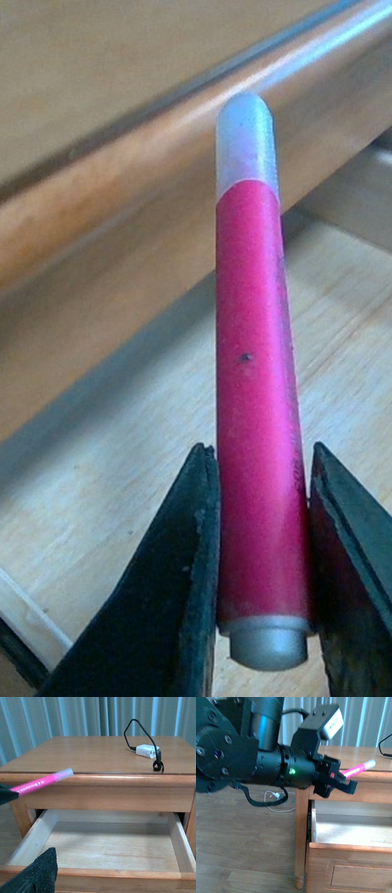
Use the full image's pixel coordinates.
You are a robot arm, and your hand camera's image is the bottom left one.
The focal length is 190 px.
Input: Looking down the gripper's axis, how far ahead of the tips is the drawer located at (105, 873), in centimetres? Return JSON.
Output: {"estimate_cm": 12.5}
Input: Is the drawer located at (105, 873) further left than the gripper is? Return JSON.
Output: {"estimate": true}
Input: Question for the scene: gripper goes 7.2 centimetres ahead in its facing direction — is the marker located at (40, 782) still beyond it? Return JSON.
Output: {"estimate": true}
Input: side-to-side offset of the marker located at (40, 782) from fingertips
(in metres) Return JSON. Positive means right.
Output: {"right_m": -0.107}
